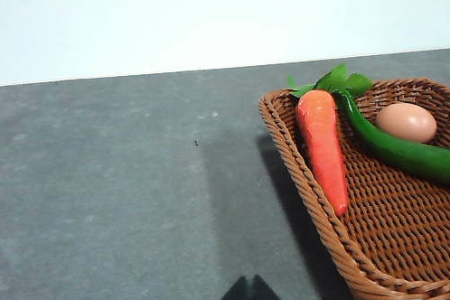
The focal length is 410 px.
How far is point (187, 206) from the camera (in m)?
0.375
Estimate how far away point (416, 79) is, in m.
0.449
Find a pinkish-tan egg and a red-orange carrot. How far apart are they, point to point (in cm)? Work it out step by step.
Pinkish-tan egg: pixel (405, 120), depth ≈ 40.5 cm
Red-orange carrot: pixel (317, 107), depth ≈ 38.5 cm
Gap across the image ≈ 9.0 cm
Depth gap = 40.5 - 38.5 = 2.0 cm
Total distance = sqrt(gap across the image^2 + depth gap^2) = sqrt(9.0^2 + 2.0^2) = 9.2 cm
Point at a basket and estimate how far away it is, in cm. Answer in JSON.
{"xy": [431, 257], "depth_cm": 29.3}
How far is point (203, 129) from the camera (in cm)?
51.7
